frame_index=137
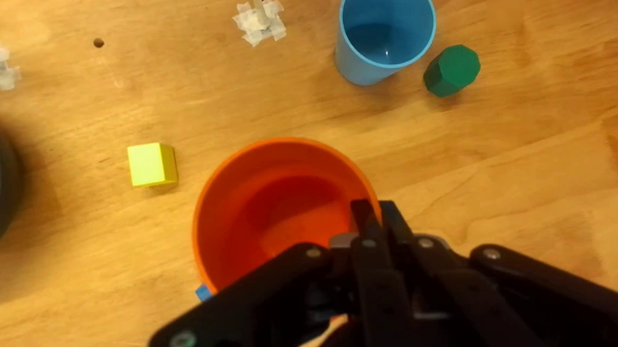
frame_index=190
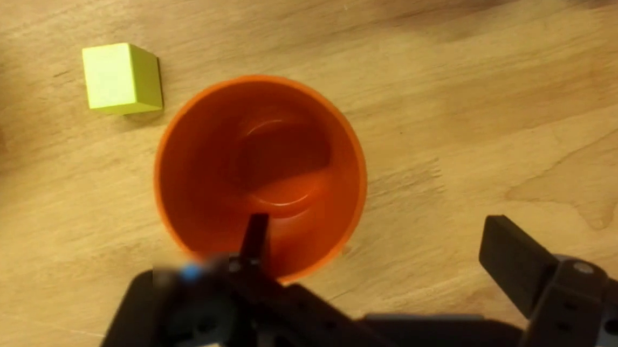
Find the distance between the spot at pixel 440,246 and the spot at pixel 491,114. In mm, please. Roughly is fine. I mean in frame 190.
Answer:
87 millimetres.
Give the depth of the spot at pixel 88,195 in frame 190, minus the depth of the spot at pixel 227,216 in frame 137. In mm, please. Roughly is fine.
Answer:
69 millimetres.
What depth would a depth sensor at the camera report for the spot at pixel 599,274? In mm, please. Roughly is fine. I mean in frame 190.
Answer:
114 millimetres.
